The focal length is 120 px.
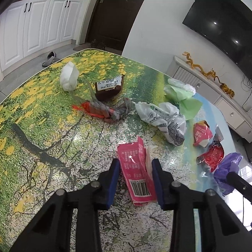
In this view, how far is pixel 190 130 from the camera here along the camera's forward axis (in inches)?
8.78

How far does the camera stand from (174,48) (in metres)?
1.062

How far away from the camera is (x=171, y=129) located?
16.0cm

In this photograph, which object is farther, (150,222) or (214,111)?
(214,111)

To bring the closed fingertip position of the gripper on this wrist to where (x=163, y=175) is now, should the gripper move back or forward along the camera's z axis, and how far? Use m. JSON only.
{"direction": "back", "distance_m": 0.041}

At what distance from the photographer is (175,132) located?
0.163m

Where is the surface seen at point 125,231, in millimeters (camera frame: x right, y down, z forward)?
(-4, 110, 89)

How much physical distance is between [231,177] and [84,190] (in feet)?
0.636

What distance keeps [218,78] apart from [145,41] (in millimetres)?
955

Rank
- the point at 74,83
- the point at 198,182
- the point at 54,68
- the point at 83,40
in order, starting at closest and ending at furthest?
the point at 198,182, the point at 74,83, the point at 54,68, the point at 83,40

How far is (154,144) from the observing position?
17.3 cm

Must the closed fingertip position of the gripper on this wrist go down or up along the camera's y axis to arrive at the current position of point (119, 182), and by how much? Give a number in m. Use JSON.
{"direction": "down", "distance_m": 0.024}

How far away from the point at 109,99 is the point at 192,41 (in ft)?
4.528

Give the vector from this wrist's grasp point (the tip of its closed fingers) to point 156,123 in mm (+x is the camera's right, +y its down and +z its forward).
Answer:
(32, -43, 35)

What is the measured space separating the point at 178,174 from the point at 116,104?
0.149 meters

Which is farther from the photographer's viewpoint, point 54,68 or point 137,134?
point 54,68

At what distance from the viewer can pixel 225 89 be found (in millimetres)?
996

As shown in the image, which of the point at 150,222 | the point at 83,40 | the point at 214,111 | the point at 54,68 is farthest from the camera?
the point at 83,40

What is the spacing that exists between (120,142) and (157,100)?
0.144 m

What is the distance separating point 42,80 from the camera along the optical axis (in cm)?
19.7

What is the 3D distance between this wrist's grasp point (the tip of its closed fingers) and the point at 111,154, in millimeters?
34

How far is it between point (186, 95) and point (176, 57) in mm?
1156

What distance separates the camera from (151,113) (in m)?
0.177

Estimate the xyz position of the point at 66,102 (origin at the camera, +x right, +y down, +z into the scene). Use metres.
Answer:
(-0.099, -0.039, 0.176)

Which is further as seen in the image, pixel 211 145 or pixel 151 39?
pixel 151 39

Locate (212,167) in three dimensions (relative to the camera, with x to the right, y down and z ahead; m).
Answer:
(0.141, 0.069, 0.149)

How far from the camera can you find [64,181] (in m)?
0.107
